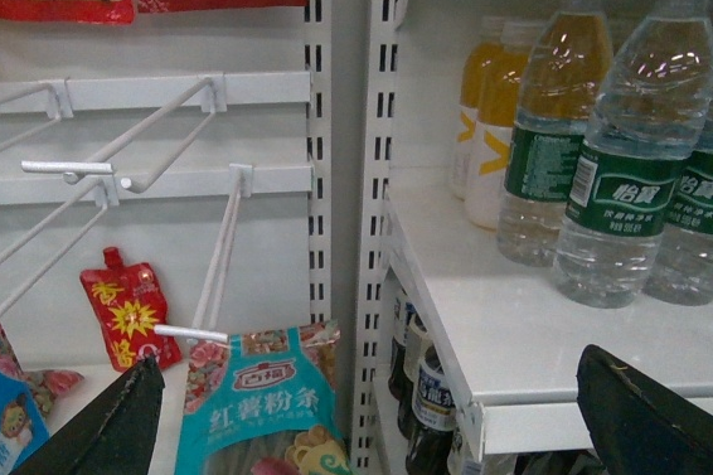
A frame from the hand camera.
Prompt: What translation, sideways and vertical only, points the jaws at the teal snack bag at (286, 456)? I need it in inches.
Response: Left: 2 in; down: 13 in.

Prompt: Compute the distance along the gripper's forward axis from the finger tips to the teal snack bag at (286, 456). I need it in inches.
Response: 10 in.

